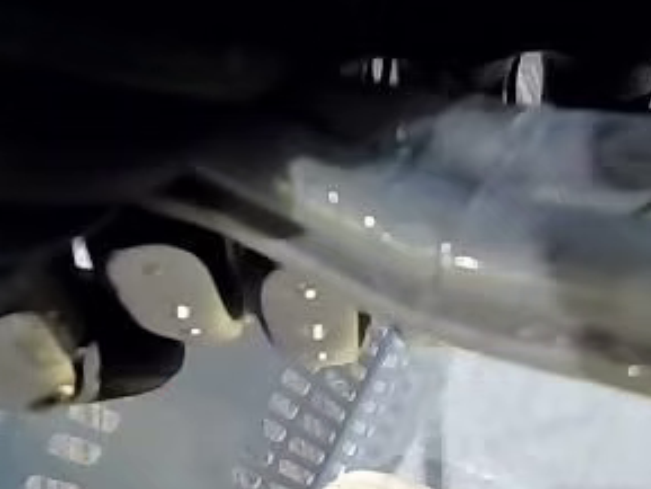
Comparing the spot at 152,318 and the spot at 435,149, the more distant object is the spot at 152,318.
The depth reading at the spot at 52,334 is 8.7 centimeters.
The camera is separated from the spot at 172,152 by 6.7 centimeters.
